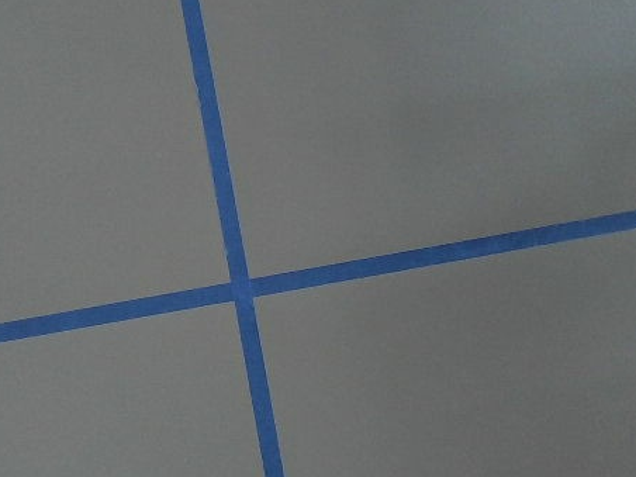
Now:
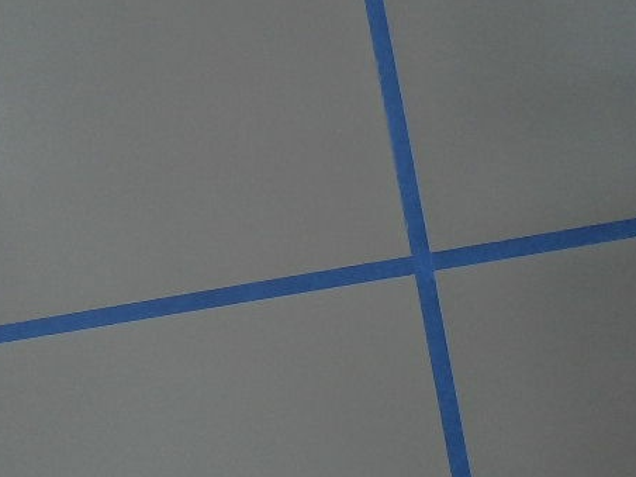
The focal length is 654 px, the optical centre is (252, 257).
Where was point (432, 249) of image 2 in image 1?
[251, 276]
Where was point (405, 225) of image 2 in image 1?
[225, 252]
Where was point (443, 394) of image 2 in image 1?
[262, 423]
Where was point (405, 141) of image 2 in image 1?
[225, 167]
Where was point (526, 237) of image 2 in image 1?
[342, 263]
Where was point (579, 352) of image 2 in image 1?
[393, 377]
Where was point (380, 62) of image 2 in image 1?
[200, 87]
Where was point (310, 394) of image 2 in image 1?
[127, 427]
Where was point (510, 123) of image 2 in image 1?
[326, 150]
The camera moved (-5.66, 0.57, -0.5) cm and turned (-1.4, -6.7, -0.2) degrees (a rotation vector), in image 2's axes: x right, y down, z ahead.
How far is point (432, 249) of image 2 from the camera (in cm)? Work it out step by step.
Match in image 1: (251, 276)
Lens distortion: small
With the camera's turn undone = (251, 276) rotated by (1.4, 6.7, 0.2) degrees = (328, 260)
Parallax in x = 328 − 432 = -104 px
Pixels from centre = 328 − 252 = 76 px
Depth = (focal length × move right − pixels from centre × move ahead) ÷ parallax = (654 × (-5.66) − 76 × (-0.5)) ÷ (-104) = (-3701.64 − (-38)) ÷ (-104) = -3663.64 ÷ (-104) = 35.2 cm
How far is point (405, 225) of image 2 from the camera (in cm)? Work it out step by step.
Match in image 1: (225, 252)
Lens distortion: small
With the camera's turn undone = (225, 252) rotated by (1.4, 6.7, 0.2) degrees = (302, 236)
Parallax in x = 302 − 405 = -103 px
Pixels from centre = 302 − 252 = 50 px
Depth = (focal length × move right − pixels from centre × move ahead) ÷ parallax = (654 × (-5.66) − 50 × (-0.5)) ÷ (-103) = (-3701.64 − (-25)) ÷ (-103) = -3676.64 ÷ (-103) = 35.7 cm
